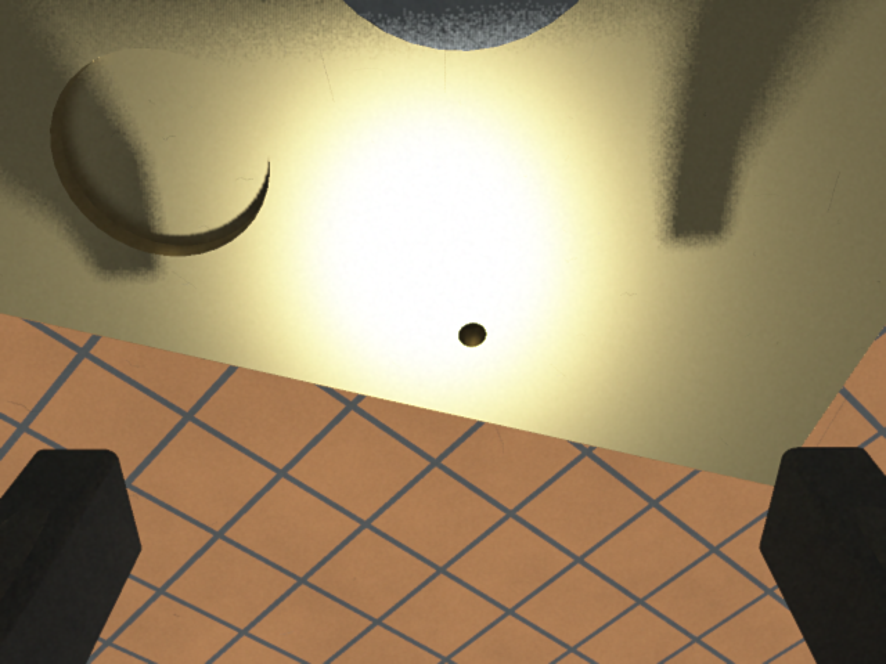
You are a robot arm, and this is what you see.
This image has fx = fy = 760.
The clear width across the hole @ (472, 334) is 0.5 centimetres.
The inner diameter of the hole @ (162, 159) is 3.2 centimetres.
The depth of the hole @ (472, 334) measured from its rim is 0.6 centimetres.
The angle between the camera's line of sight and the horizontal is 60 deg.
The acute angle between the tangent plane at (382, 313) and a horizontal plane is 0 deg.
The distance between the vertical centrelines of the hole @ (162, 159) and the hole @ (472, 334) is 5.8 centimetres.
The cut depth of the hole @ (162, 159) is 0.4 centimetres.
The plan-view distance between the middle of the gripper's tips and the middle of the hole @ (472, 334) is 0.8 centimetres.
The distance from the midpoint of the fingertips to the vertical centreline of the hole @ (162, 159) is 5.0 centimetres.
